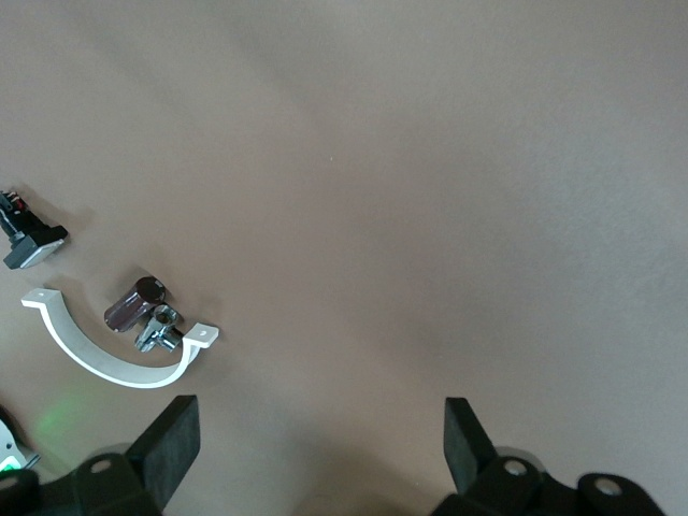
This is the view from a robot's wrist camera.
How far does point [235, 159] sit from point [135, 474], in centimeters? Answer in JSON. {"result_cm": 25.7}
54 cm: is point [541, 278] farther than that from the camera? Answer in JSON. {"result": false}
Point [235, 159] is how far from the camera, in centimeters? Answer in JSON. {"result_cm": 32.5}
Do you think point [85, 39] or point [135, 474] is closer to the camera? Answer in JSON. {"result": "point [135, 474]"}
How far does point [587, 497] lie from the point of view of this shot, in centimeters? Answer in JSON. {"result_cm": 9.2}
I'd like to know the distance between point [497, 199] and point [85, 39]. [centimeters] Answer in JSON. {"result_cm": 32.2}
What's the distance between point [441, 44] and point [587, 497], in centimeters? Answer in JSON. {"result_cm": 25.9}
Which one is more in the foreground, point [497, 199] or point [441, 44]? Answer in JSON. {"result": "point [441, 44]"}
